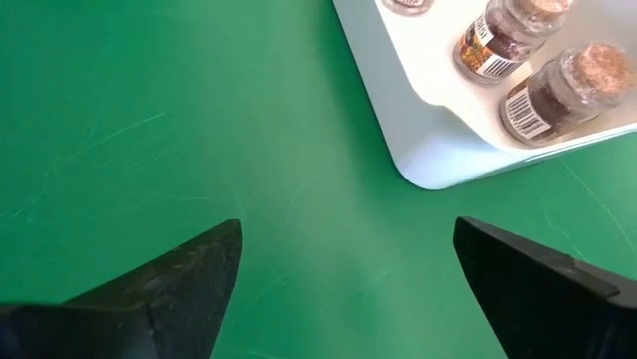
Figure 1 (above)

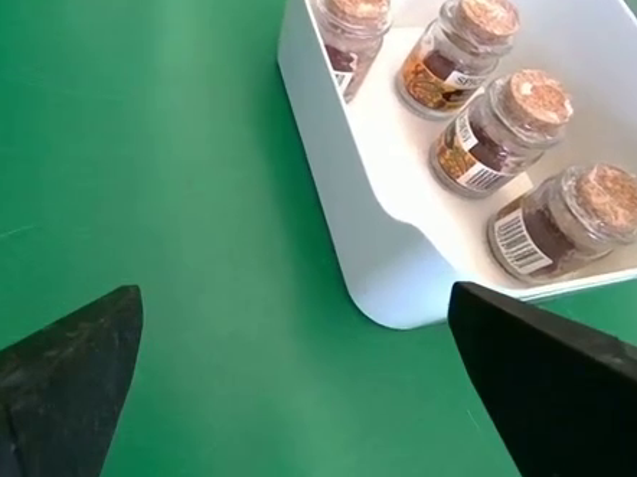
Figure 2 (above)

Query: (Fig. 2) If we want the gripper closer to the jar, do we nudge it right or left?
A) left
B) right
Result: B) right
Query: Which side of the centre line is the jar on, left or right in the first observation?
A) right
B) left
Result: A) right
